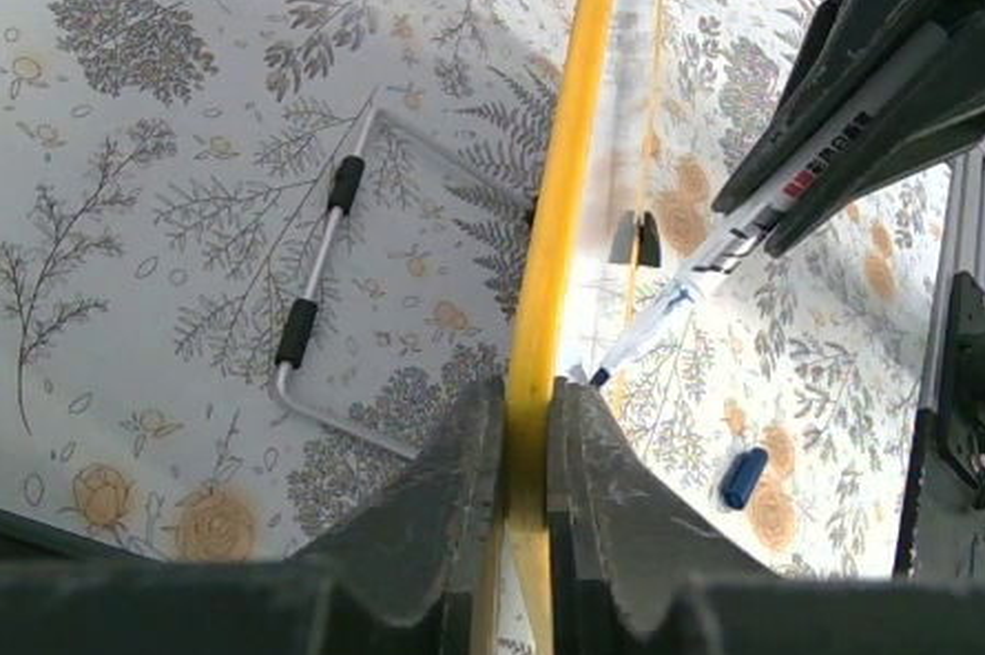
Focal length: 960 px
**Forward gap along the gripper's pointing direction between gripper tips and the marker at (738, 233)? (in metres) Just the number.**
0.073

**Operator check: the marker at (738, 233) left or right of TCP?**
right

